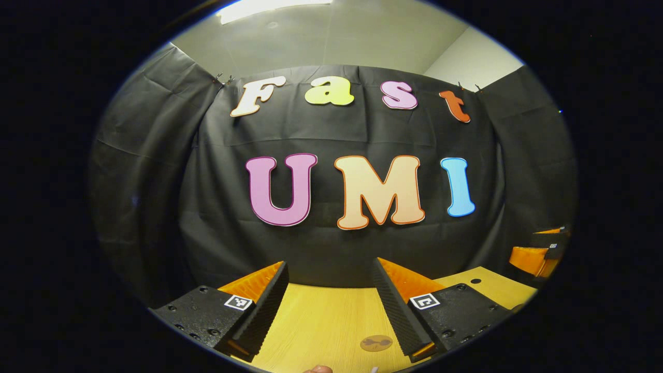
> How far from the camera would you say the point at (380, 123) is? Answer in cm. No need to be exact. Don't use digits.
Sixty-five centimetres.
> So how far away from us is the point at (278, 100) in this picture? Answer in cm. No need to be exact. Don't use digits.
Sixty-eight centimetres.
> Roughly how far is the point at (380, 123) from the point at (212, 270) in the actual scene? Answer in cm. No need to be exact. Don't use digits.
One hundred eighteen centimetres.
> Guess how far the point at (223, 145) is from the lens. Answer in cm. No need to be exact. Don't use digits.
Sixty-seven centimetres.
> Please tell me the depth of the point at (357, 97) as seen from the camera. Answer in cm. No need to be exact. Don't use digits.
Sixty-six centimetres.
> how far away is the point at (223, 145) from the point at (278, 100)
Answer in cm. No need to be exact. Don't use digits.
Thirty-seven centimetres.
